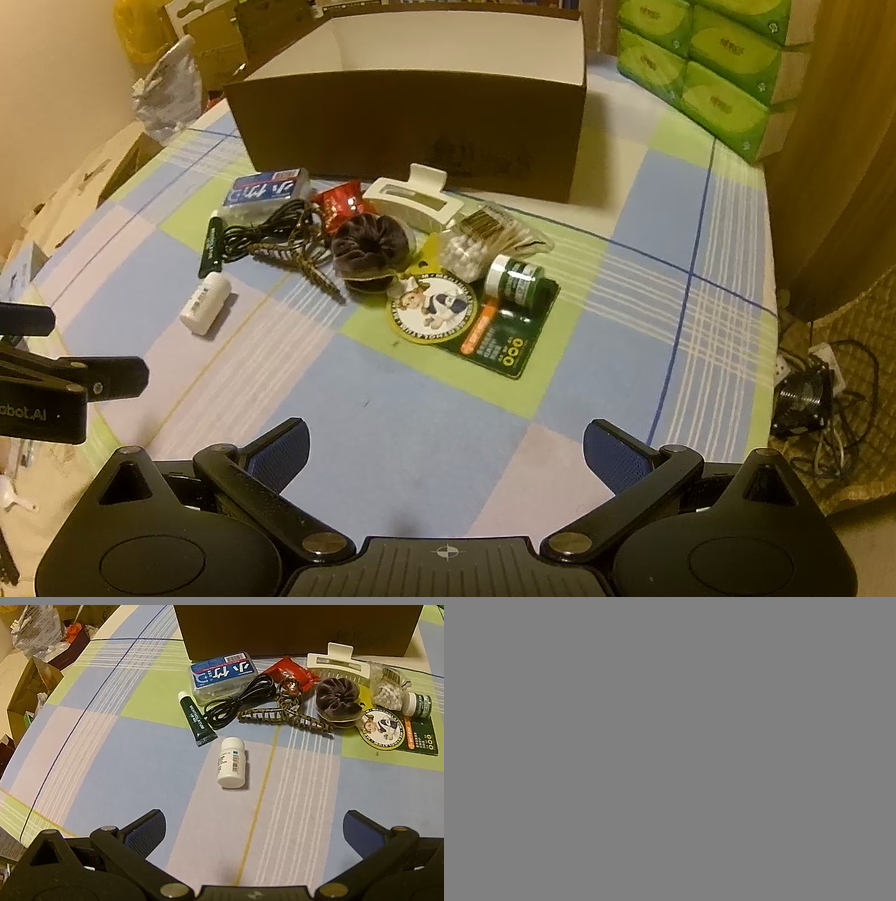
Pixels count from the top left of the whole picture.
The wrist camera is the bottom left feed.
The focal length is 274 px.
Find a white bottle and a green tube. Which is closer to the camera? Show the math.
White bottle: pixel (232, 767), depth ≈ 27.7 cm
Green tube: pixel (197, 720), depth ≈ 32.7 cm
Depths: 27.7 < 32.7
Closer: white bottle
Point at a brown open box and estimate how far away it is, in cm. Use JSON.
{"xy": [296, 620], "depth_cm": 34.4}
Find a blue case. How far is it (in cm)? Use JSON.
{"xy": [223, 672], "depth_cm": 33.4}
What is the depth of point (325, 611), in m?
0.330
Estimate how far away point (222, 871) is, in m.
0.248
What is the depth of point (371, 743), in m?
0.312
